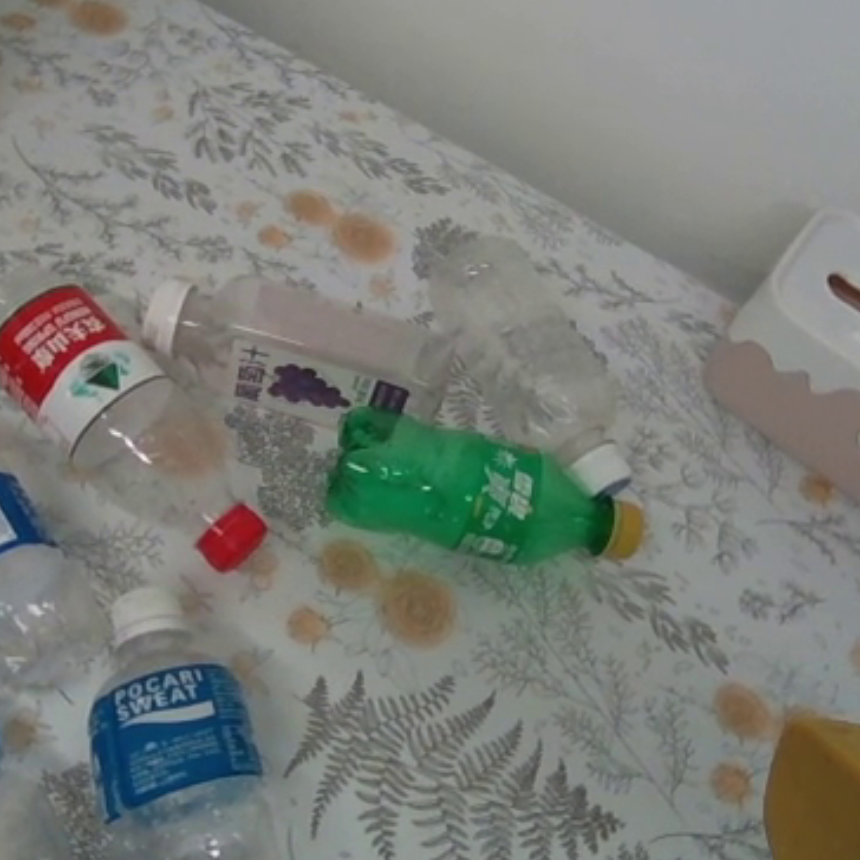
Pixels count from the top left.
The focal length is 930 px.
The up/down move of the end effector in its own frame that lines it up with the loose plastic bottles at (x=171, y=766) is 19.0 cm down.
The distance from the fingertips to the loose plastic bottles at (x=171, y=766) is 27.4 cm.
